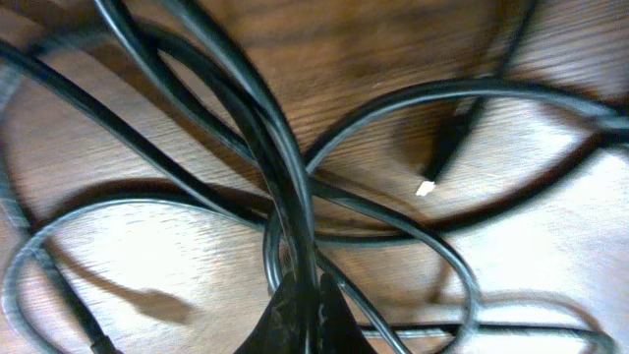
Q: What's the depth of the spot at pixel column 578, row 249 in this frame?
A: about 135 mm
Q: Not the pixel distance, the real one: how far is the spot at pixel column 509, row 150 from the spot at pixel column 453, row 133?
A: about 23 mm
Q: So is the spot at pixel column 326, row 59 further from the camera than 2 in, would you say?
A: yes
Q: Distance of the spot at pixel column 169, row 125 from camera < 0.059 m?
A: no
